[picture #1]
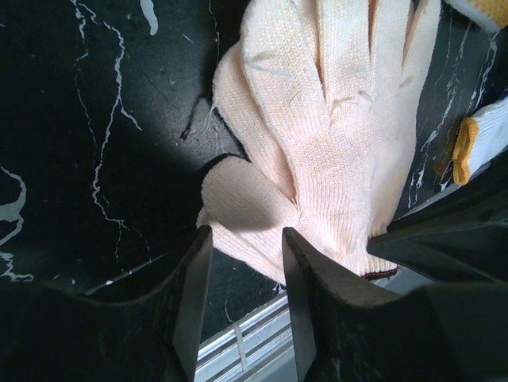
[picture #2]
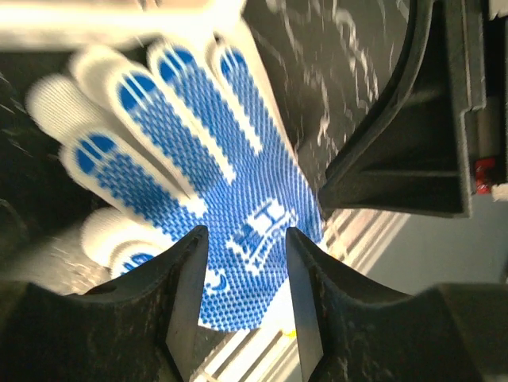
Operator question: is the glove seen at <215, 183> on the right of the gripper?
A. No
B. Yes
A
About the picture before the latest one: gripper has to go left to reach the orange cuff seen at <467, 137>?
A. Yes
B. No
B
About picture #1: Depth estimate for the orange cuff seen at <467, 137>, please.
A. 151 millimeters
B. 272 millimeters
B
